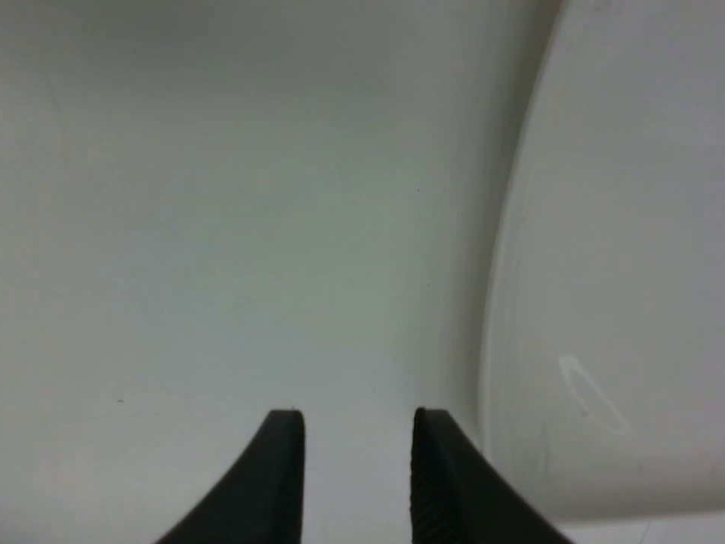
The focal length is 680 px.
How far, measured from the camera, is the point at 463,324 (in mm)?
240

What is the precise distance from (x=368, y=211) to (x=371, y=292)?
2.7 cm

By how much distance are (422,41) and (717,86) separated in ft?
0.40

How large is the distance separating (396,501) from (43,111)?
0.563ft

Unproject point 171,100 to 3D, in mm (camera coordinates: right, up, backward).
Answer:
(-52, 47, -185)

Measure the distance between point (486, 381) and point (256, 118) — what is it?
125 mm

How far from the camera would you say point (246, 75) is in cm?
19.2

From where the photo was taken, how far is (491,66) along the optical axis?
0.731 feet

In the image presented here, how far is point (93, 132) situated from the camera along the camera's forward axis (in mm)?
179

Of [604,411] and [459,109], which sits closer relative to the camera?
[459,109]

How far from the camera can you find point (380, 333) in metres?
0.23

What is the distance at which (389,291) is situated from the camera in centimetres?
22.6

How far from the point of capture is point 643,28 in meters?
0.24

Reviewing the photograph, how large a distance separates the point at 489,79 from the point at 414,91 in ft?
0.09

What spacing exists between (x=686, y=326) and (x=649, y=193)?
0.06 m

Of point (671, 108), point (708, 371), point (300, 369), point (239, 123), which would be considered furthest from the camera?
point (708, 371)

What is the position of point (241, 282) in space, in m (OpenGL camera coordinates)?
(-0.037, -0.003, -0.204)

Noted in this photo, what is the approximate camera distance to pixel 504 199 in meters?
0.23

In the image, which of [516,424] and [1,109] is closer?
[1,109]

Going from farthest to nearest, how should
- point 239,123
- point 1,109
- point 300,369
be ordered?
1. point 300,369
2. point 239,123
3. point 1,109

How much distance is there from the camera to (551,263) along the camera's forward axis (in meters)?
0.25

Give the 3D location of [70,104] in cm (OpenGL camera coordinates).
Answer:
(-7.6, 4.3, -17.5)

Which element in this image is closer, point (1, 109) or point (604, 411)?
point (1, 109)
